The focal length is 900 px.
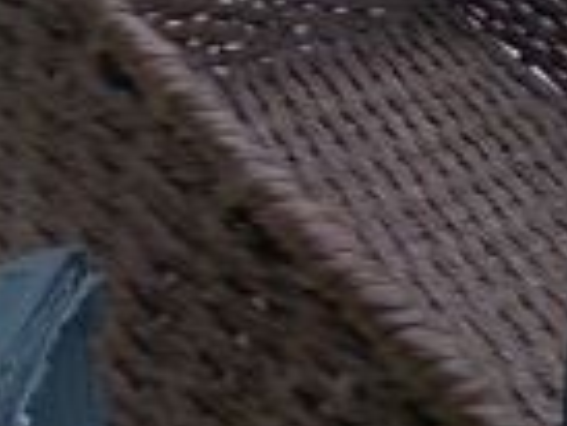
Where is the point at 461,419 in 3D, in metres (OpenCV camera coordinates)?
(0.024, 0.028, 0.122)

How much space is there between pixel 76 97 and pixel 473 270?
0.16 meters

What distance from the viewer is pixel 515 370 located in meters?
0.27

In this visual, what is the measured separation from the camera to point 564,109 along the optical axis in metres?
0.39

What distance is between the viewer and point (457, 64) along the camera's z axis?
39.8 cm

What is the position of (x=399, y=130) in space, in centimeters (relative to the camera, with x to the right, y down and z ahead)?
(4.4, -3.2, 35.3)

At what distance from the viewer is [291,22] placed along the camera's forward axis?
1.215ft

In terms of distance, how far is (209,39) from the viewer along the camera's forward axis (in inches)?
13.65

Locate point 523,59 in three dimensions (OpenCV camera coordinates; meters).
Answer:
(0.105, -0.067, 0.405)

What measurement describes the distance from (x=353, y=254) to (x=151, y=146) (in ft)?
0.17

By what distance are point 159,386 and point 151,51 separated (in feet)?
0.24

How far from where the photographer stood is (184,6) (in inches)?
13.06

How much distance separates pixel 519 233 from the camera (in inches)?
12.62

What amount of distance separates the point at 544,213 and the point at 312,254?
8.43 inches

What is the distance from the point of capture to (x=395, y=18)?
41.0 cm

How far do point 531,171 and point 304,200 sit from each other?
0.23 metres

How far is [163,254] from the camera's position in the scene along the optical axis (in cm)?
17.7

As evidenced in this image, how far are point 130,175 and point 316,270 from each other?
0.06m
